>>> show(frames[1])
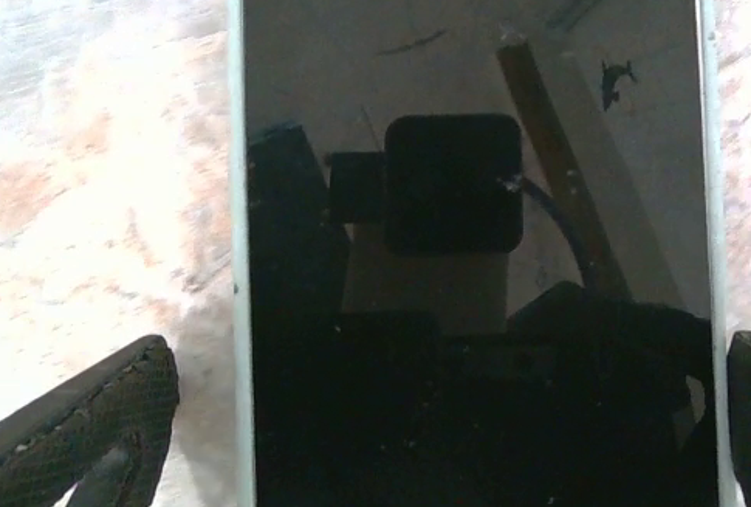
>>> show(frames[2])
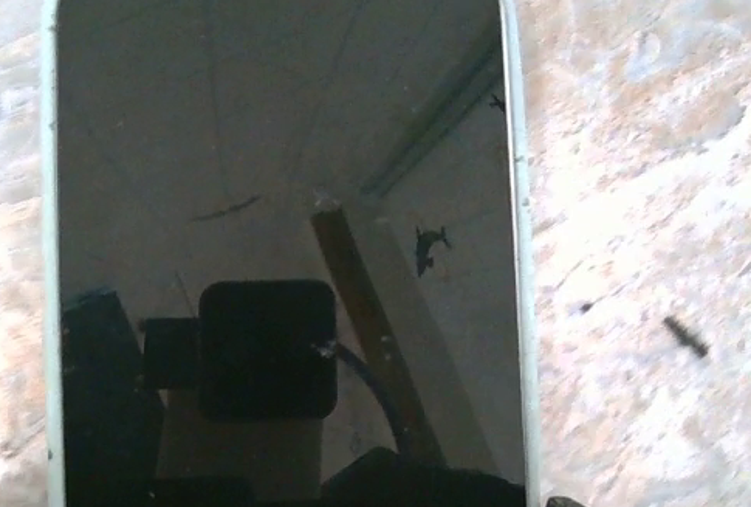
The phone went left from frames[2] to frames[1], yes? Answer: no
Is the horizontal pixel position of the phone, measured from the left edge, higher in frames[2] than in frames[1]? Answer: no
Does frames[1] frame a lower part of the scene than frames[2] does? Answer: yes
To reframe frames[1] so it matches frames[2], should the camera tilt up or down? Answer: up
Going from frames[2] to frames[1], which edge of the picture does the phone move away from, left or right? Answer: left
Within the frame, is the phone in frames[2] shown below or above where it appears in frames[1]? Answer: below
